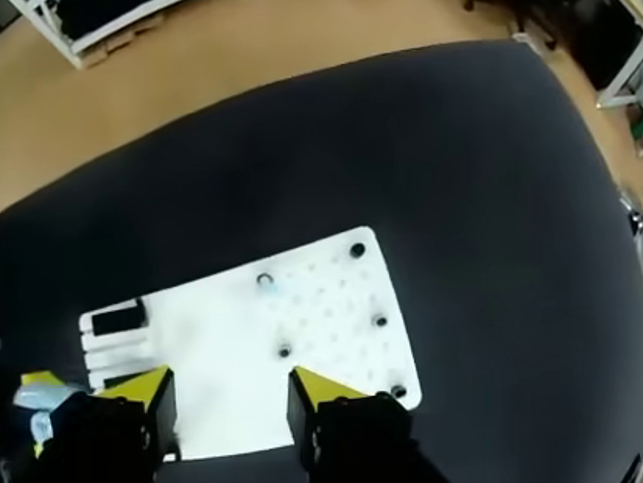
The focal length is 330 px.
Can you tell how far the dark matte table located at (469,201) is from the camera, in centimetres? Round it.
The dark matte table located at (469,201) sits about 29cm away.
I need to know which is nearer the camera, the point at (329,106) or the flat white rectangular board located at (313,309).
Should be the flat white rectangular board located at (313,309).
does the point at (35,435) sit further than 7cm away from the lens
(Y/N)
Y.
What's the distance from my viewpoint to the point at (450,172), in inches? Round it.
Looks like 12in.
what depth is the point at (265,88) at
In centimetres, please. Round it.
33cm or so.
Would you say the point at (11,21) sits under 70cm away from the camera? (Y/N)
N.
